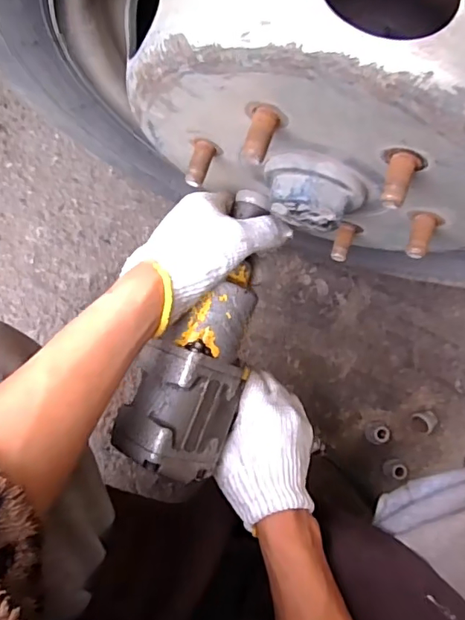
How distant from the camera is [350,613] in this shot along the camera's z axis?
0.39m

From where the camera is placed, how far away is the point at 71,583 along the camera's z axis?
33.9cm

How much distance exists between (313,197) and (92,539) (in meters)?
0.29

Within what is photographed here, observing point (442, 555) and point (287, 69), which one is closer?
point (287, 69)

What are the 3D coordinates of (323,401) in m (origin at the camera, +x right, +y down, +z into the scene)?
(0.125, 0.127, 0.691)

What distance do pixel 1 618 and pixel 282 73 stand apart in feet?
0.83

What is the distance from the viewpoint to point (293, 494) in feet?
1.32

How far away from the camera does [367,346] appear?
71.8 centimetres

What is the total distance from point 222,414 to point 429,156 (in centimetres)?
24.4

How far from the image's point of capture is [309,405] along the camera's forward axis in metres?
0.69

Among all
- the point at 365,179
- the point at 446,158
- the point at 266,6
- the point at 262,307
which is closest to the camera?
the point at 266,6

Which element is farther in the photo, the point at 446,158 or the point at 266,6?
the point at 446,158

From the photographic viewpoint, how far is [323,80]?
230mm

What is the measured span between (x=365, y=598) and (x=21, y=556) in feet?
0.91

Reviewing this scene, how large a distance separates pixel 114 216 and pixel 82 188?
0.06m

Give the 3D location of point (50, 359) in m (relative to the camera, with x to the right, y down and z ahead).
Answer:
(-0.107, 0.029, 0.294)

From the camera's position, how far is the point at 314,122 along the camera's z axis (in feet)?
0.89

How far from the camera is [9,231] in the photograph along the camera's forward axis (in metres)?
0.65

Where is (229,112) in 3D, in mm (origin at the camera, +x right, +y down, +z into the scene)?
(-2, -114, 289)

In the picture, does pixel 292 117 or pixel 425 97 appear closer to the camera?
pixel 425 97

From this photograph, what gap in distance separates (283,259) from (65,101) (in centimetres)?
37.3

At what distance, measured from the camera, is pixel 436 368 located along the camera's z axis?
0.74 meters

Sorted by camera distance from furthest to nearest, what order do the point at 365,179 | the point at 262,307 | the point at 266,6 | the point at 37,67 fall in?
the point at 262,307, the point at 37,67, the point at 365,179, the point at 266,6
